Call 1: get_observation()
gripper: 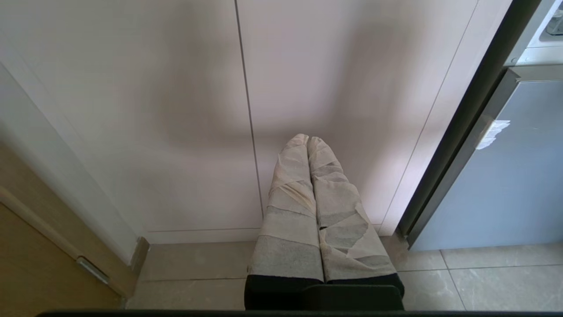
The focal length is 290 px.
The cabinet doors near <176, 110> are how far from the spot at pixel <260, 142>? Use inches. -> Roughly 9.1 inches.
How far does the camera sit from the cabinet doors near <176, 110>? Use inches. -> Roughly 27.3 inches.
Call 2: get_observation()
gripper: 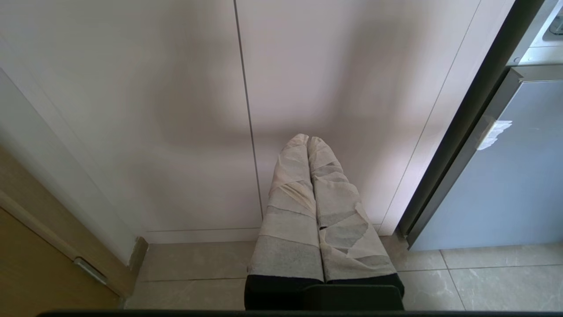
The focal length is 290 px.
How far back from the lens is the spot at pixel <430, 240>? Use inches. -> Roughly 42.0 inches.
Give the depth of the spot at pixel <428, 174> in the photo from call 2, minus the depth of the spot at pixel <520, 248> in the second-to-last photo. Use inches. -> -7.4 inches.
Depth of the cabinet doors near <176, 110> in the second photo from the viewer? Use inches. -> Roughly 27.1 inches.
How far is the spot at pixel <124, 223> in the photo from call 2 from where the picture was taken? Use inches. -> Roughly 40.8 inches.
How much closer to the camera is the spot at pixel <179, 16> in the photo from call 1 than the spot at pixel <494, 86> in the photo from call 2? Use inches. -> 4.4 inches.
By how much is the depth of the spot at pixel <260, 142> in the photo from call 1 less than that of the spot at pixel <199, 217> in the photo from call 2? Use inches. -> 10.5 inches.
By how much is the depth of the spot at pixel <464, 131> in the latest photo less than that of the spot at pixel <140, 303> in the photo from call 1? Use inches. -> 12.2 inches.
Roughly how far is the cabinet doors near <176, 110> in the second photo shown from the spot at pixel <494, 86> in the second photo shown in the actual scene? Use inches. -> Roughly 29.2 inches.
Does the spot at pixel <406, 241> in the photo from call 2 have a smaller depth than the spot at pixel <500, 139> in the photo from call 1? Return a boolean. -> False
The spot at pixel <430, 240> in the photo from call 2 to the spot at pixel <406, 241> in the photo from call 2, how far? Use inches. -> Roughly 4.8 inches.
